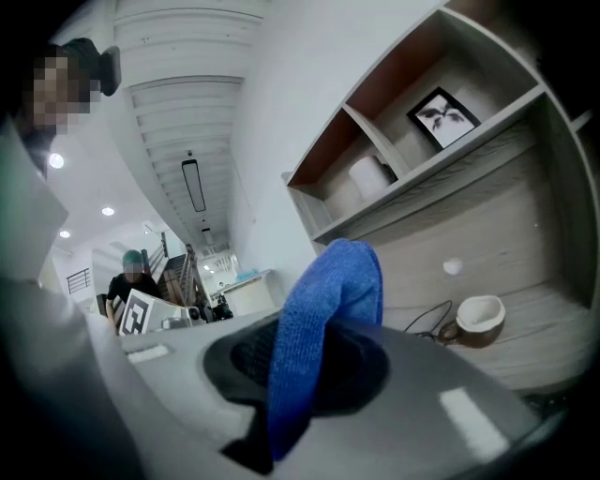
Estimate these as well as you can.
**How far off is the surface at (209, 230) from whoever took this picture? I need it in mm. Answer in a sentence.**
The camera is separated from the surface at (209, 230) by 3450 millimetres.

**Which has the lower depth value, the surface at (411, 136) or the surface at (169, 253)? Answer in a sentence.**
Between the surface at (411, 136) and the surface at (169, 253), the one more in the foreground is the surface at (411, 136).

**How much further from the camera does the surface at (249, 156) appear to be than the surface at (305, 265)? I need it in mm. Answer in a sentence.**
The distance from the camera to the surface at (249, 156) minus the distance to the surface at (305, 265) comes out to 272 millimetres.

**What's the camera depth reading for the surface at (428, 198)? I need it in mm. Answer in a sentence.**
From where the picture was taken, the surface at (428, 198) is about 252 millimetres away.

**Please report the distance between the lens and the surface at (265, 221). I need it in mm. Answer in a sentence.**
The surface at (265, 221) sits 1250 millimetres from the camera.

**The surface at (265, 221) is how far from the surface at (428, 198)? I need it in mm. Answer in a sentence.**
The surface at (265, 221) lies at a distance from the surface at (428, 198) of about 1174 millimetres.

